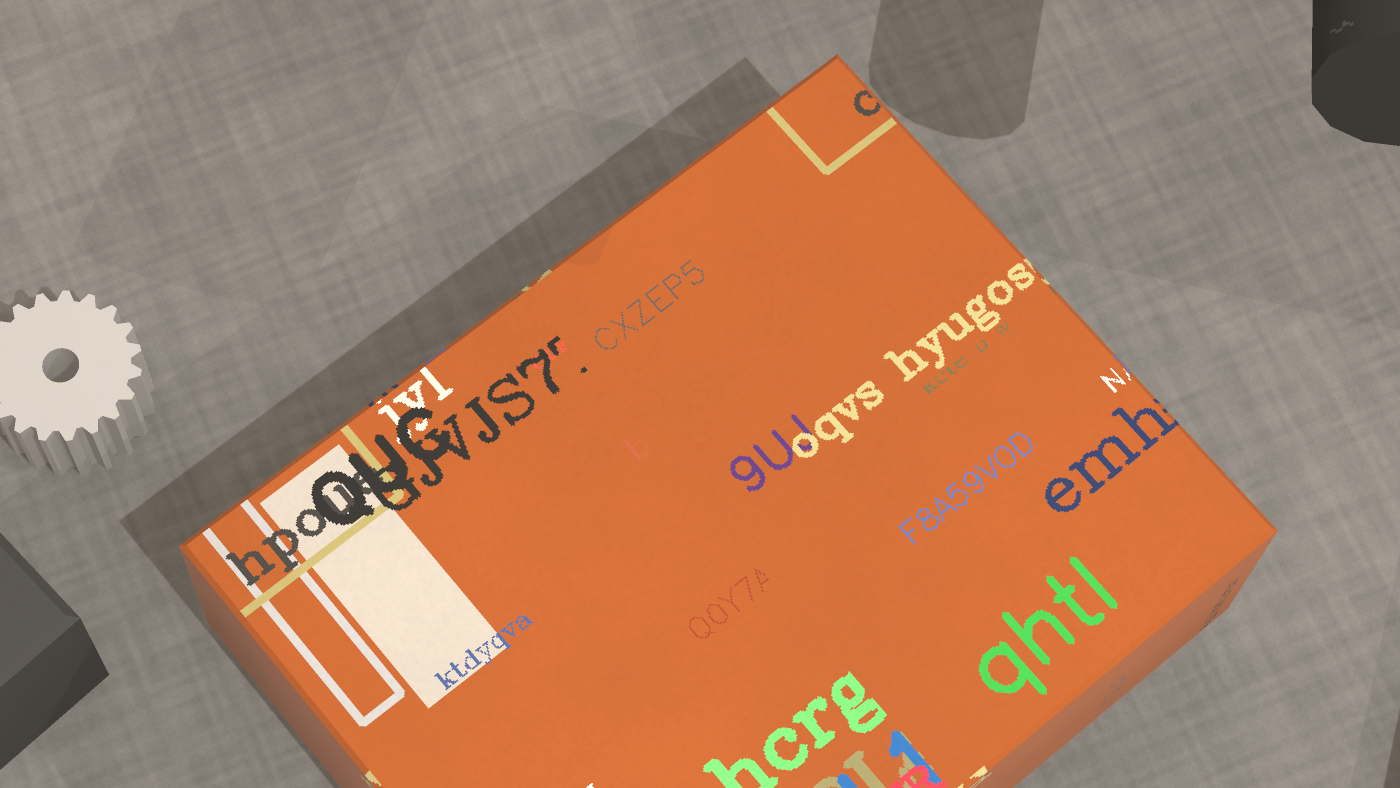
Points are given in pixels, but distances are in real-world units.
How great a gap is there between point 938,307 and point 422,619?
3.36 inches

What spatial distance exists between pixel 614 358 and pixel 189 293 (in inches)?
3.16

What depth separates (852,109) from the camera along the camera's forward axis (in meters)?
0.48

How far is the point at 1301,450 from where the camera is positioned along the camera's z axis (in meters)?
0.50

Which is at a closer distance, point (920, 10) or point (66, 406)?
point (66, 406)

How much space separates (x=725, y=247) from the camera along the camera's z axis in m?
0.47

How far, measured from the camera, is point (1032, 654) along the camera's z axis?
0.45 meters

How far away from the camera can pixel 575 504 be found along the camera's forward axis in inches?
17.92

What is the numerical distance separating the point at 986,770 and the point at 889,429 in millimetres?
50

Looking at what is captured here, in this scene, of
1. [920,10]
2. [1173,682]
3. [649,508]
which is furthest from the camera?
[920,10]

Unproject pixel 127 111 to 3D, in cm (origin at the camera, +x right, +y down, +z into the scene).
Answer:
(-9.0, -4.4, 51.7)

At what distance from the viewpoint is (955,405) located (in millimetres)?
462

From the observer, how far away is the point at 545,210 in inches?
20.22

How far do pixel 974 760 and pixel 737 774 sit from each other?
32 mm

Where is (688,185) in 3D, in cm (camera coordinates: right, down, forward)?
(-0.2, -3.0, 47.2)

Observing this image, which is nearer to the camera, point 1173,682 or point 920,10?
point 1173,682

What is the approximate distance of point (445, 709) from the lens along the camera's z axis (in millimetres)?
445
